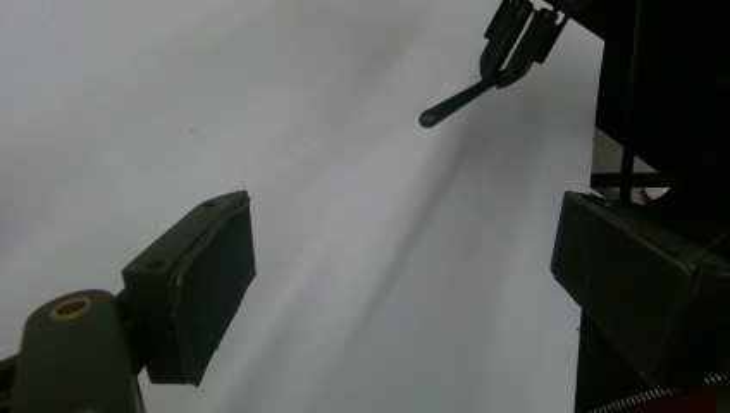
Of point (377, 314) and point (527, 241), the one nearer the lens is point (377, 314).
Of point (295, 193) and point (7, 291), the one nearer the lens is point (7, 291).
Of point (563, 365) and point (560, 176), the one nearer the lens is point (563, 365).
